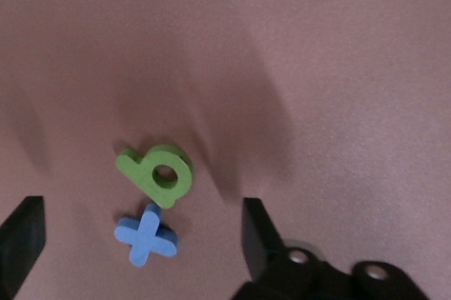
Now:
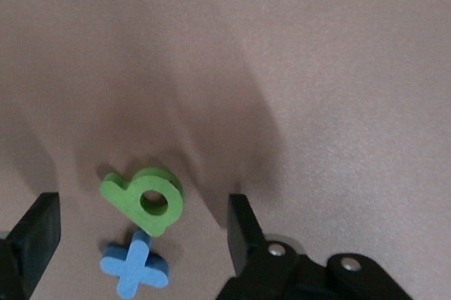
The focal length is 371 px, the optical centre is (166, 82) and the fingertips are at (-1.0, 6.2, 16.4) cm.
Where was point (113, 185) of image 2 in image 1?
[128, 159]
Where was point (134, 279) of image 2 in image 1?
[145, 248]
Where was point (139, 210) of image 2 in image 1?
[151, 182]
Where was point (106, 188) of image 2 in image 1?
[121, 161]
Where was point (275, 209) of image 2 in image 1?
[278, 187]
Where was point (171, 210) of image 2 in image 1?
[180, 183]
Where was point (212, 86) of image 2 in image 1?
[222, 69]
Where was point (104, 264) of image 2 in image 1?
[118, 233]
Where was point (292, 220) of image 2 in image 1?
[294, 198]
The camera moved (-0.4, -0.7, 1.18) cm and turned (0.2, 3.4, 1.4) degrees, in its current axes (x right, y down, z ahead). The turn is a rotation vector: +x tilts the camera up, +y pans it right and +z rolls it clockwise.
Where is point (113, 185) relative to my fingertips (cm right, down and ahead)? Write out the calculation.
In image 1: (128, 159)
Lens distortion: small
With the camera's turn undone = (128, 159) rotated by (-0.2, -3.4, -1.4) degrees = (107, 162)
Shift in y = 162 − 185 = -23 px
Pixels from centre = 162 − 82 = 80 px
Depth = (focal length × move down − pixels from centre × move ahead) ÷ shift = (371 × (-0.7) − 80 × 1.18) ÷ (-23) = (-259.7 − 94.4) ÷ (-23) = -354.1 ÷ (-23) = 15.4 cm
Right of the camera = (x − centre x) × depth ÷ focal length = (113 − 166) × 15.4 ÷ 371 = -2.2 cm
Down from the camera = (y − centre y) × depth ÷ focal length = (185 − 82) × 15.4 ÷ 371 = 4.3 cm
From the fingertips = (right, down, depth) − fingertips = (-2.2, 4.3, 15.4) − (-1.0, 6.2, 16.4) = (-1.2, -1.9, -1.0) cm
Between the fingers? no
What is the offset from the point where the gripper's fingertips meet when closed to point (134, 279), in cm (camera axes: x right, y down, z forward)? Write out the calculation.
In image 1: (145, 248)
Lens distortion: small
With the camera's turn undone = (145, 248) rotated by (-0.2, -3.4, -1.4) degrees = (127, 251)
Shift in y = 251 − 279 = -28 px
Pixels from centre = 251 − 82 = 169 px
Depth = (focal length × move down − pixels from centre × move ahead) ÷ shift = (371 × (-0.7) − 169 × 1.18) ÷ (-28) = (-259.7 − 199.42) ÷ (-28) = -459.12 ÷ (-28) = 16.4 cm
Right of the camera = (x − centre x) × depth ÷ focal length = (134 − 166) × 16.4 ÷ 371 = -1.4 cm
Down from the camera = (y − centre y) × depth ÷ focal length = (279 − 82) × 16.4 ÷ 371 = 8.7 cm
From the fingertips = (right, down, depth) − fingertips = (-1.4, 8.7, 16.4) − (-1.0, 6.2, 16.4) = (-0.4, 2.5, 0.0) cm
Between the fingers? no
